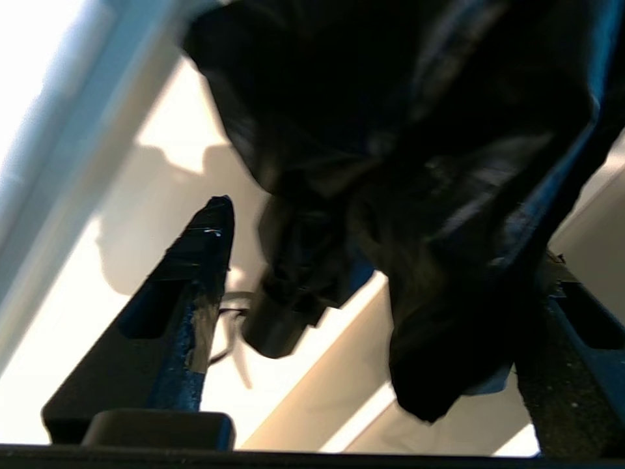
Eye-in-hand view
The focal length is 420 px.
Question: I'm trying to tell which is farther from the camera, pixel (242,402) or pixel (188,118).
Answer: pixel (242,402)

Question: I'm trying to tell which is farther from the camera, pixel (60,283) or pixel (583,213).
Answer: pixel (60,283)

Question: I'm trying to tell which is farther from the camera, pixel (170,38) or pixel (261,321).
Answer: pixel (261,321)

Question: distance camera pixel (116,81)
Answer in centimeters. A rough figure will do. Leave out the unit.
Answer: 19

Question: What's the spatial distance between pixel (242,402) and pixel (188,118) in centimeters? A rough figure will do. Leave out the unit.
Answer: 20

